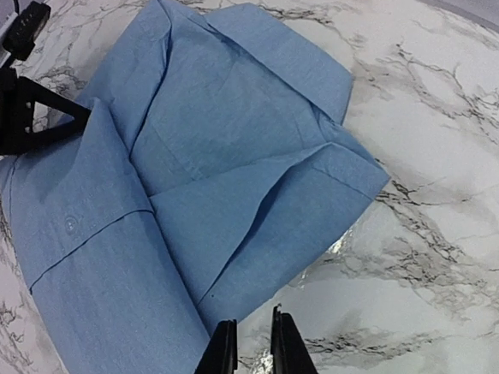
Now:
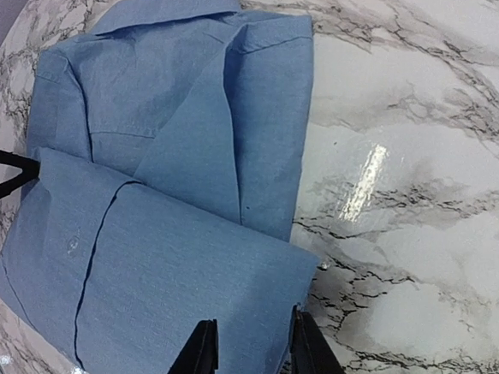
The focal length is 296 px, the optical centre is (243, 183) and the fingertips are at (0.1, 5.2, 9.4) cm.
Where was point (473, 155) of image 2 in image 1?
[404, 303]
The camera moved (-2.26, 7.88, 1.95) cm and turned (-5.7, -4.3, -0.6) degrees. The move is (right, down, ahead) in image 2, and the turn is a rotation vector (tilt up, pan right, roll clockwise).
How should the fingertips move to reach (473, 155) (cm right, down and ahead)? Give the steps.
Match in image 1: (404, 303)
Lens distortion: too large to triangulate
Depth by eye ≈ 13.7 cm
Right of the camera ≈ 13.6 cm
Down from the camera ≈ -1.7 cm
From the fingertips = (right, down, depth) - fingertips = (13.6, -1.7, 13.7) - (0.1, 5.2, 9.4) = (13.5, -6.9, 4.3) cm
If I closed now, would that point be between the fingertips? no
